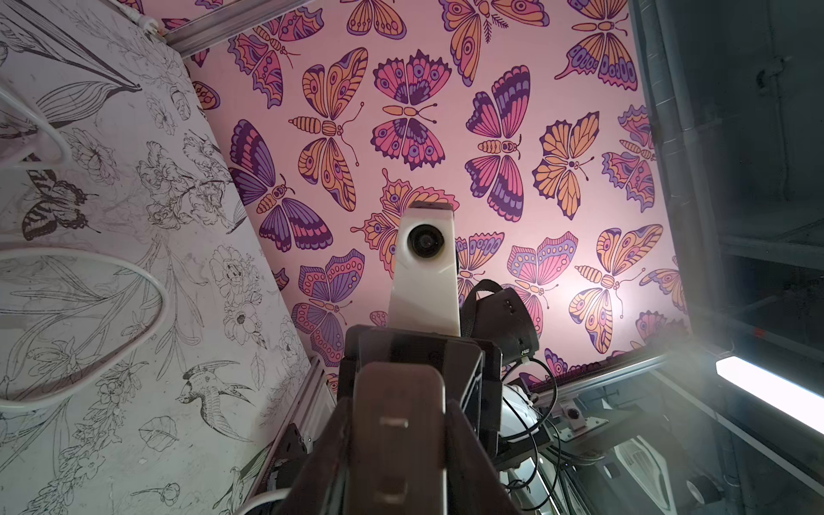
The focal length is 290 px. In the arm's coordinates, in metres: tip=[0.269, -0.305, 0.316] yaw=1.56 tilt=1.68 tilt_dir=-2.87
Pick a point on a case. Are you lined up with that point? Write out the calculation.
Case: pixel (402, 401)
Spot straight below the gripper: left of the picture
Offset right in the picture: about -0.012 m (measured in the arm's xy plane; from this camera angle, the point appears right of the landing spot)
Offset up in the picture: about -0.012 m
Picture right, in the arm's axes = (cos(yaw), sin(yaw)) = (cos(1.56), sin(1.56)) = (0.011, 1.000)
Picture up, in the arm's axes = (-sin(yaw), cos(yaw)) = (-1.000, 0.011)
Move = offset right * picture right + offset up * picture up = -0.012 * (0.011, 1.000) + (-0.012) * (-1.000, 0.011) = (0.012, -0.012) m
New position = tip + move = (0.269, -0.305) + (0.012, -0.012) = (0.281, -0.317) m
Length of the move = sqrt(0.012^2 + (-0.012)^2) = 0.017 m
Lined up (within 0.02 m)? 0.017 < 0.02, so yes
